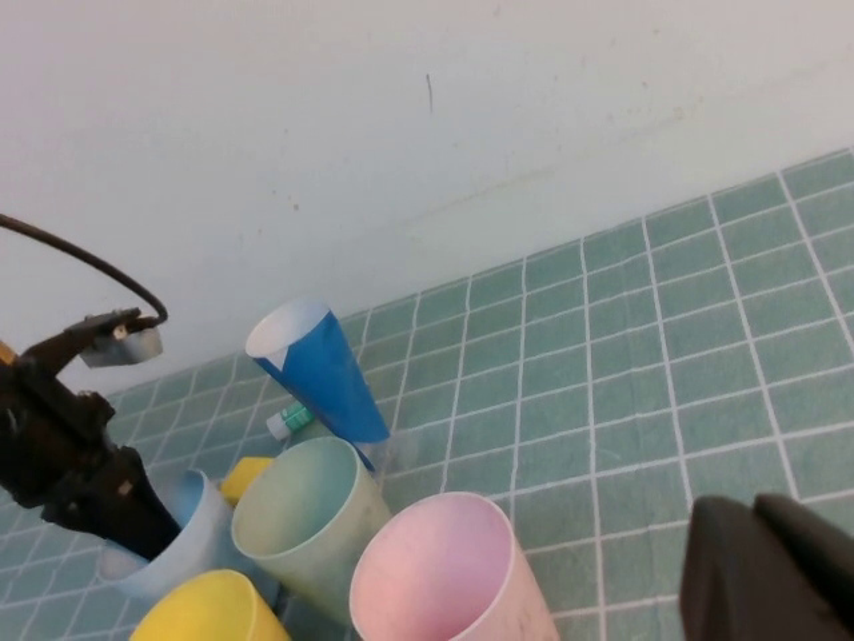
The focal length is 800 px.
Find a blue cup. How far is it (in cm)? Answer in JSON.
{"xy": [298, 343], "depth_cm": 46.8}
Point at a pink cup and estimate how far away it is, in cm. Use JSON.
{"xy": [443, 574], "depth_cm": 39.0}
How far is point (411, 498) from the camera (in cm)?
51.6
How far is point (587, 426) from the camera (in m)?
0.50
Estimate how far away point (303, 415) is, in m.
0.63
